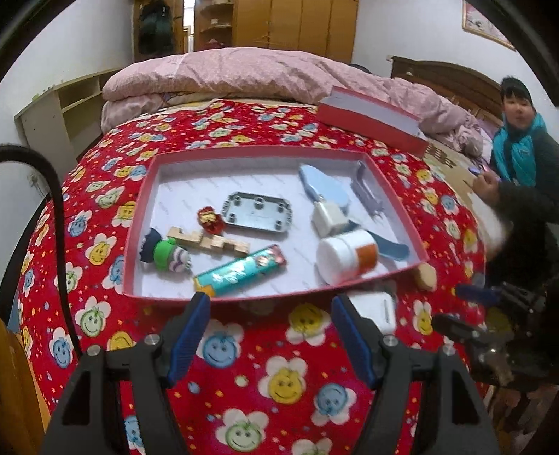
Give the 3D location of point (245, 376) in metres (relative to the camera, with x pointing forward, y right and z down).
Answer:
(0.132, -0.024, 0.110)

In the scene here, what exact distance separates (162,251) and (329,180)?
7.84 inches

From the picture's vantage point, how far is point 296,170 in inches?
10.94

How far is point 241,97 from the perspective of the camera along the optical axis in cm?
65.4

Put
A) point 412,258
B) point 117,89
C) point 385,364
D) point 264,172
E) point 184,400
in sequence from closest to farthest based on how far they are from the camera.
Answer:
1. point 385,364
2. point 184,400
3. point 412,258
4. point 264,172
5. point 117,89

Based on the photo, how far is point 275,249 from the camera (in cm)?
18.9

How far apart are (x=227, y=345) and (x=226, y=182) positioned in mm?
178

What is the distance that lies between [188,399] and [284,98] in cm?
81.7

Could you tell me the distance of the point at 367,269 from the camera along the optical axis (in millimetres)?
171

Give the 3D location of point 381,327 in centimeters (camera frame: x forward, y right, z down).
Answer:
(15.2, 8.6, 8.1)

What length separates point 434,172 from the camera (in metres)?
0.361

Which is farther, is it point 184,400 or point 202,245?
point 202,245

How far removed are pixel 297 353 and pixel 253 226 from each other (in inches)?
4.81

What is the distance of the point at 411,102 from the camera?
2.186ft

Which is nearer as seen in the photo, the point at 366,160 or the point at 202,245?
the point at 202,245

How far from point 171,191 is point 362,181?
241mm

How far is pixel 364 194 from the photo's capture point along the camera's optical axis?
257 millimetres

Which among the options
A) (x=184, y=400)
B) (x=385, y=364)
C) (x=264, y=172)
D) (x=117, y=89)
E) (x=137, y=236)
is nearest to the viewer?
(x=385, y=364)

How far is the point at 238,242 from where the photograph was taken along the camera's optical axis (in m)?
0.187

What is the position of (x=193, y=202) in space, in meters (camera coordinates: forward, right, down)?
(0.221, -0.093, -0.028)

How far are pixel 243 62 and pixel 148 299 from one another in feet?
2.691

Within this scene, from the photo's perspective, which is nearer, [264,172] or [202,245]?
[202,245]

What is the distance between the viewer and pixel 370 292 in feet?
0.567
